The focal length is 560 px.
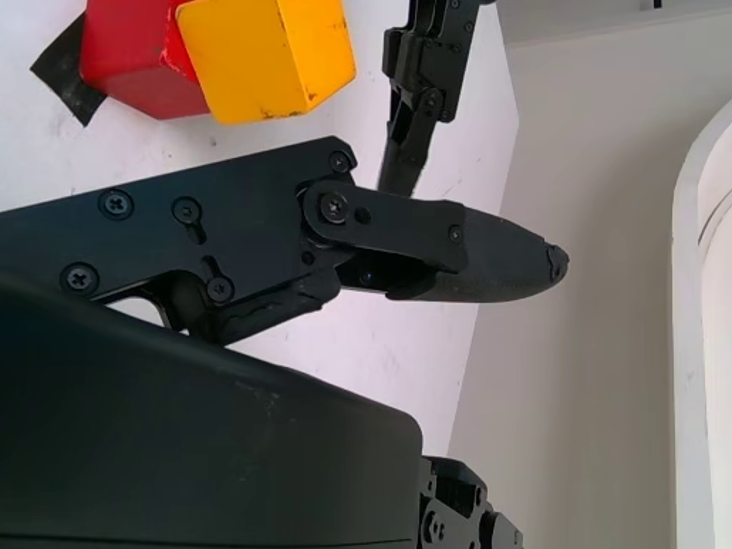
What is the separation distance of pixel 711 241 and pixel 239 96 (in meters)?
0.75

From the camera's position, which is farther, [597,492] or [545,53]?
[545,53]

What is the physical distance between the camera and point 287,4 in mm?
202

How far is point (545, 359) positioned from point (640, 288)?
6.48 inches

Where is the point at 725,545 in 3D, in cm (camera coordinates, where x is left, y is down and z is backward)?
(-36.7, 27.6, -55.4)

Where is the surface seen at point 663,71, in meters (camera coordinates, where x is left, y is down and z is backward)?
(-0.534, -0.364, -0.986)

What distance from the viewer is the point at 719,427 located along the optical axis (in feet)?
2.03

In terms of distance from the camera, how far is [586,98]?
1.02 metres

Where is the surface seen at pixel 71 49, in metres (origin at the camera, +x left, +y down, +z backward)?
(0.123, -0.094, -0.234)

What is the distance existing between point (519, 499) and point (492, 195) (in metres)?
0.46

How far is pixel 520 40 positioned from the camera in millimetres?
1209

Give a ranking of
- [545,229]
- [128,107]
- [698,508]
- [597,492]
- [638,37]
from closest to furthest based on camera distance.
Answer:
[128,107], [698,508], [597,492], [545,229], [638,37]

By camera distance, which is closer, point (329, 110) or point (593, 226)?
point (329, 110)

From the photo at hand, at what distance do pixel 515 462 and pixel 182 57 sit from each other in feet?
1.99

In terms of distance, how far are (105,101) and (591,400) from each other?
0.63m

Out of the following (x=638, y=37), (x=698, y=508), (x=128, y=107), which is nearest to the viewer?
(x=128, y=107)

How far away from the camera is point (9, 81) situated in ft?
0.70

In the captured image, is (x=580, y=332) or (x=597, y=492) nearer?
(x=597, y=492)

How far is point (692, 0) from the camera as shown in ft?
3.56

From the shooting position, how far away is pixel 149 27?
21.8cm

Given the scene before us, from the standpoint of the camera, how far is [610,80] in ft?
3.37

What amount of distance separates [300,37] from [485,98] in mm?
674

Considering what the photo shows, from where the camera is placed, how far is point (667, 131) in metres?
0.90
